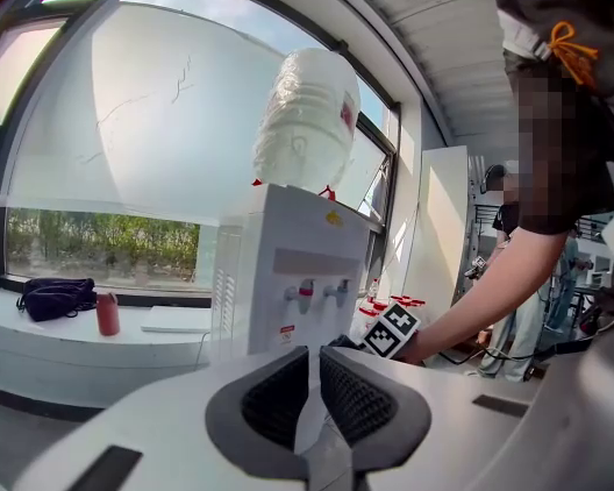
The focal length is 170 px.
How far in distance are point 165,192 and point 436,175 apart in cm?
189.7

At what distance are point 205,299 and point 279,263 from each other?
0.676m

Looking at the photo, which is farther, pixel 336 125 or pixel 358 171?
pixel 358 171

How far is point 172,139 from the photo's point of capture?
2.123 ft

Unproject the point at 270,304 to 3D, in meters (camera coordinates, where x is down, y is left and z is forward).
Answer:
(0.099, 0.063, 0.285)

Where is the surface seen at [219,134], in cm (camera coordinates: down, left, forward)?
(-56.7, 44.2, 77.0)

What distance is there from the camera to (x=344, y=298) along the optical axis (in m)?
0.398

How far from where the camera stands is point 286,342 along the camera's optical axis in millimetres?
336

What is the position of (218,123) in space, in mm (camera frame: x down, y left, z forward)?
(-623, 450, 756)

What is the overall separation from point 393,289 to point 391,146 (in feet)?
4.600

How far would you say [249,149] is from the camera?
870mm

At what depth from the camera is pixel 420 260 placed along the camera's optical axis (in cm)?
131.8

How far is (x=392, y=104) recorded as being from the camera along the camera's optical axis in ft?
5.378

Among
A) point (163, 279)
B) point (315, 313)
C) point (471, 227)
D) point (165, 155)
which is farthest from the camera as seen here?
point (471, 227)

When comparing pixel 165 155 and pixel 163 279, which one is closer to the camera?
pixel 165 155

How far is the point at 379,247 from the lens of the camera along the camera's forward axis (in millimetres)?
1623

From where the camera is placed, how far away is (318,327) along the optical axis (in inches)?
15.28

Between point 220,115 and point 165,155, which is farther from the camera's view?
point 220,115

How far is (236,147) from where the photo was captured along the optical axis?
83.0 centimetres

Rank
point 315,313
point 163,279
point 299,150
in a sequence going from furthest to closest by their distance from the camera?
1. point 163,279
2. point 315,313
3. point 299,150

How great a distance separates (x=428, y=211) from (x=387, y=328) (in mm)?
1454

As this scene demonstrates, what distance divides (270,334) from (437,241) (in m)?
1.468

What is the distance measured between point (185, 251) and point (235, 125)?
0.702 metres
